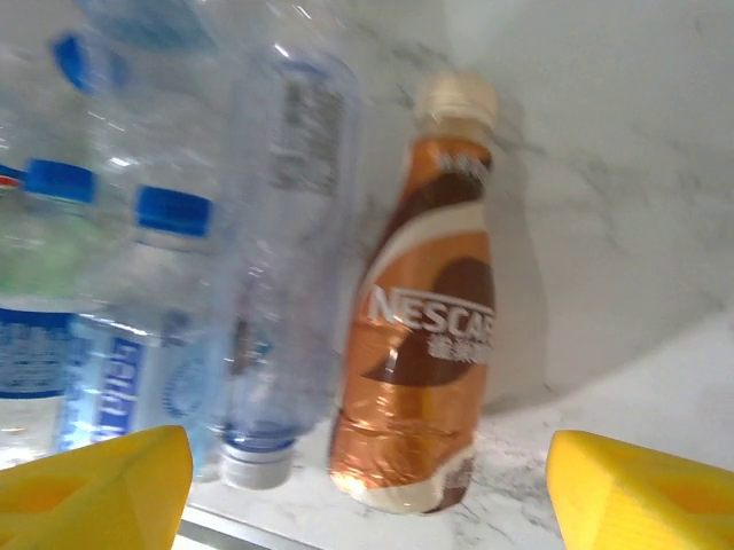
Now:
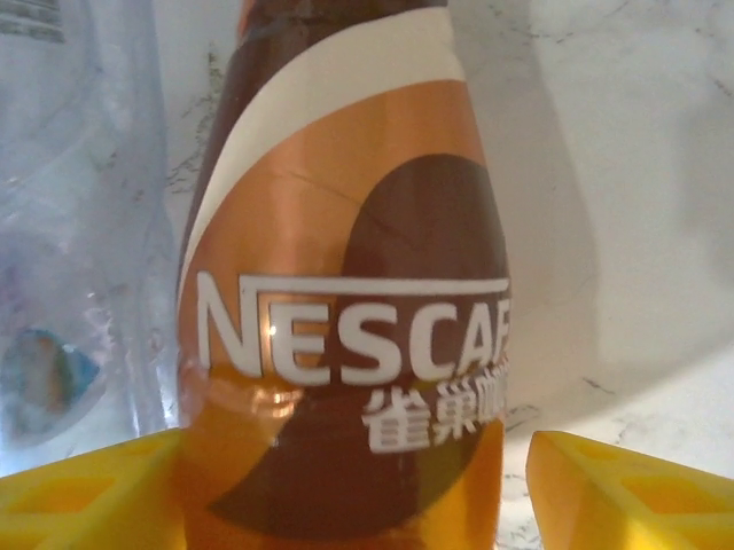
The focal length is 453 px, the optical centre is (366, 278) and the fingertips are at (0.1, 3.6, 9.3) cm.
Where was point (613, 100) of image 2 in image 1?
[562, 242]
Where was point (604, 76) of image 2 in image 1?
[559, 231]
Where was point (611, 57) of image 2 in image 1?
[563, 223]
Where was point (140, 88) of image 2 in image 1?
[347, 213]
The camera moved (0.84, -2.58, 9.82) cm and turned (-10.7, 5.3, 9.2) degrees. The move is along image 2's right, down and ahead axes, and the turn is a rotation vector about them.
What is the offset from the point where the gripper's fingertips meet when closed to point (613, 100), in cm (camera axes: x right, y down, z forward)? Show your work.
In image 1: (562, 242)
Lens distortion: small
Corrected for the turn = (562, 242) rotated by (10.7, -5.3, -9.2) degrees = (506, 129)
Disparity in x = 506 − 613 = -107 px
Pixels from centre = 506 − 366 = 140 px
Depth = (focal length × move right − pixels from centre × move ahead) ÷ disparity = (453 × 0.84 − 140 × 9.82) ÷ (-107) = (380.52 − 1374.8) ÷ (-107) = -994.28 ÷ (-107) = 9.3 cm
Right of the camera = (x − centre x) × depth ÷ focal length = (613 − 366) × 9.3 ÷ 453 = 5.1 cm
Down from the camera = (y − centre y) × depth ÷ focal length = (100 − 278) × 9.3 ÷ 453 = -3.7 cm
Offset = (right, down, depth) − fingertips = (5.1, -3.7, 9.3) − (0.1, 3.6, 9.3) = (5.0, -7.3, 0.0) cm
Would closing now pinch that exact spot? no
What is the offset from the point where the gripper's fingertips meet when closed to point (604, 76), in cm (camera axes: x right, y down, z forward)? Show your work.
In image 1: (559, 231)
Lens distortion: small
Corrected for the turn = (559, 231) rotated by (10.7, -5.3, -9.2) degrees = (502, 118)
Disparity in x = 502 − 604 = -102 px
Pixels from centre = 502 − 366 = 136 px
Depth = (focal length × move right − pixels from centre × move ahead) ÷ disparity = (453 × 0.84 − 136 × 9.82) ÷ (-102) = (380.52 − 1335.52) ÷ (-102) = -955 ÷ (-102) = 9.4 cm
Right of the camera = (x − centre x) × depth ÷ focal length = (604 − 366) × 9.4 ÷ 453 = 4.9 cm
Down from the camera = (y − centre y) × depth ÷ focal length = (76 − 278) × 9.4 ÷ 453 = -4.2 cm
Offset = (right, down, depth) − fingertips = (4.9, -4.2, 9.4) − (0.1, 3.6, 9.3) = (4.8, -7.8, 0.1) cm
Would closing now pinch that exact spot? no
